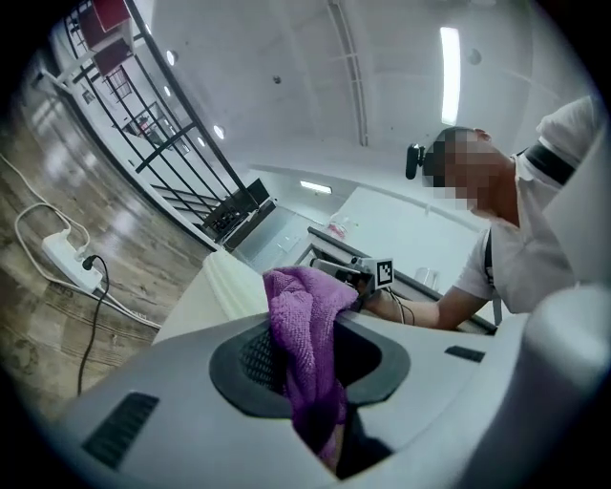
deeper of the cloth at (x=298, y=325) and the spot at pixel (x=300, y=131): the spot at pixel (x=300, y=131)
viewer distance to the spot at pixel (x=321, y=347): 0.08 meters
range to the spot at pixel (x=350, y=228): 1.44 meters
